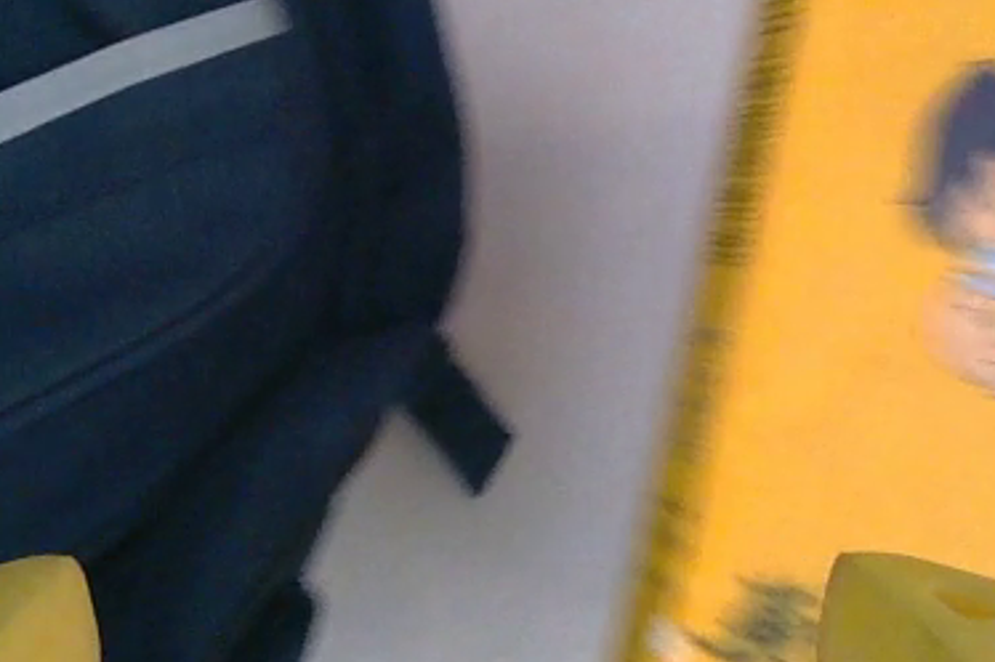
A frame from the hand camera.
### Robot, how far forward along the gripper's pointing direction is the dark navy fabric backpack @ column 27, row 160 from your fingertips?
Around 10.8 cm forward.

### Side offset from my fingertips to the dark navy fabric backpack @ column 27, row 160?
Best guess: 7.8 cm left.

